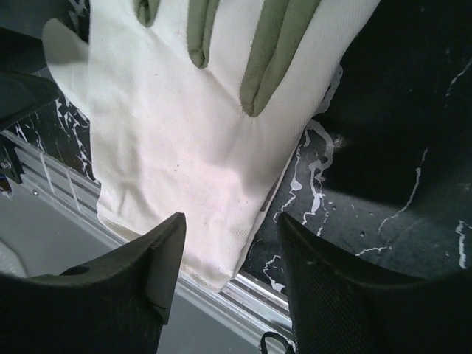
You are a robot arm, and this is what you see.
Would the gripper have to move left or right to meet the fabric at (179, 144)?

I'm going with left.

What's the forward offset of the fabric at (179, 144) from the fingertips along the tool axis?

Approx. 5.0 centimeters.

